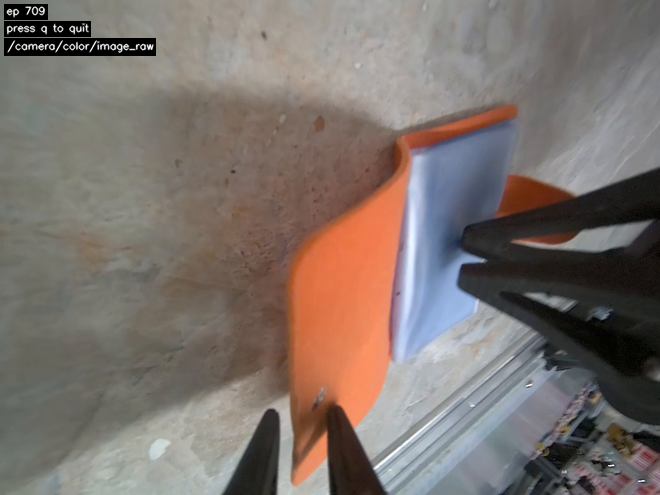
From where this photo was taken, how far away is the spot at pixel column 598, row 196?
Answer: Approx. 10.7 centimetres.
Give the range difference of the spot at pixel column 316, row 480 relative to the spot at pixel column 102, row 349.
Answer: Approx. 9.5 centimetres.
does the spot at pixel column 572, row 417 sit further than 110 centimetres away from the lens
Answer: No.
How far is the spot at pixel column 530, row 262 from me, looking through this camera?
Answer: Approx. 10.8 centimetres.
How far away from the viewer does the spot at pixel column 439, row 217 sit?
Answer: Approx. 11.9 centimetres.
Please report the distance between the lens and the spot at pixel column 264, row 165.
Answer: Approx. 7.9 centimetres.
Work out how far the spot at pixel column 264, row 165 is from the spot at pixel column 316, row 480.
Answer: Approx. 18.0 centimetres.
